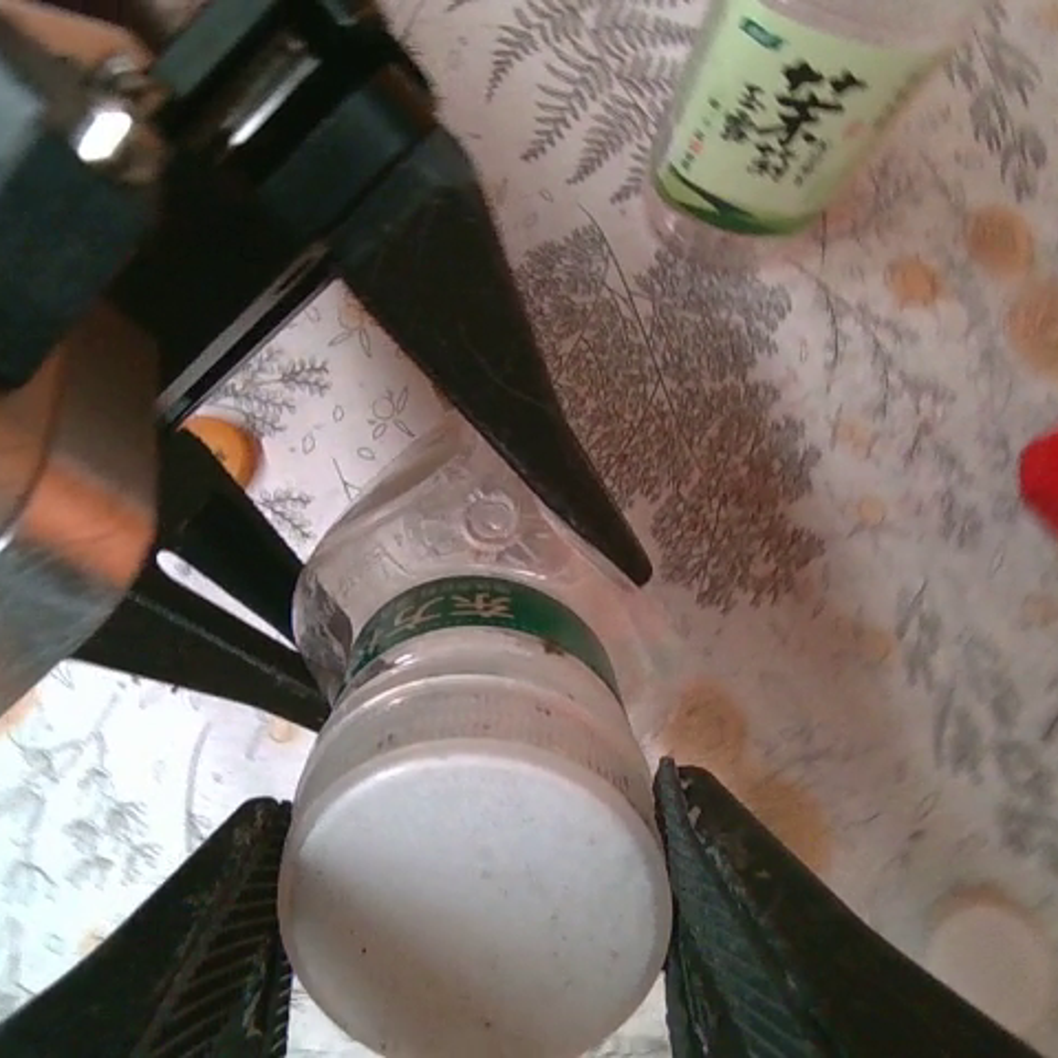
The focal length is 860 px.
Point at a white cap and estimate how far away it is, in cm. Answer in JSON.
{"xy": [479, 909], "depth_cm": 8.4}
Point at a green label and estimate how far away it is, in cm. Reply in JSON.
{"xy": [787, 104], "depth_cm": 22.9}
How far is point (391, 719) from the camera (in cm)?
8.9
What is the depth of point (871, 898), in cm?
27.9
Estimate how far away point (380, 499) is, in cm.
14.5
